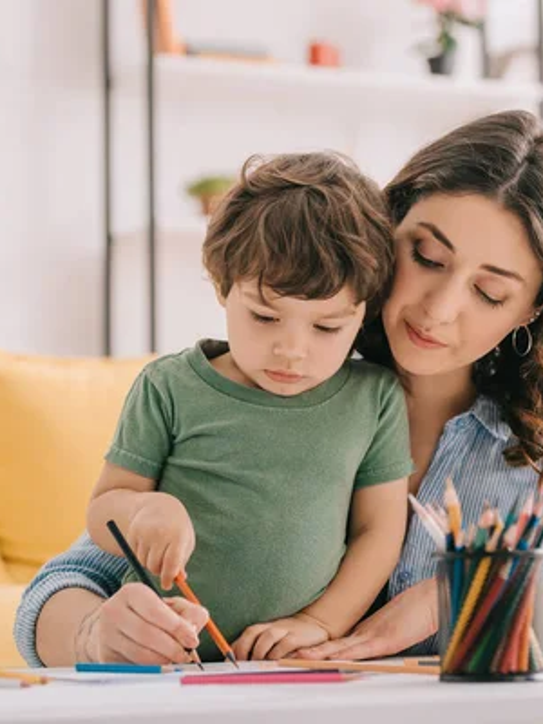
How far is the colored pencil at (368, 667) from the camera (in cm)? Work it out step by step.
Edges: (277, 663), (439, 668)
Actual span across the view ≈ 11.9 cm
Span in the image = √((439 - 277)² + (668 - 663)²) = 162 px
Focal length ≈ 1410 px
Depth = focal length × actual span / span in the image = 1410 × 11.9 / 162 = 103.6 cm
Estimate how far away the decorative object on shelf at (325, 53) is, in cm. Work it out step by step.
Edges: (307, 53), (340, 53)
Actual span across the view ≈ 8.4 cm
Span in the image = 340 - 307 = 33 px
Depth = focal length × actual span / span in the image = 1410 × 8.4 / 33 = 358.9 cm
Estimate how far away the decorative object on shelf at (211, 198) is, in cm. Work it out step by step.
Edges: (231, 176), (202, 215)
Actual span across the view ≈ 11.7 cm
Span in the image = √((231 - 202)² + (215 - 176)²) = 49 px
Depth = focal length × actual span / span in the image = 1410 × 11.7 / 49 = 336.7 cm
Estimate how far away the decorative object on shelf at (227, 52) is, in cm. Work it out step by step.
Edges: (183, 48), (270, 54)
Actual span across the view ≈ 21.5 cm
Span in the image = √((270 - 183)² + (54 - 48)²) = 87 px
Depth = focal length × actual span / span in the image = 1410 × 21.5 / 87 = 348.4 cm
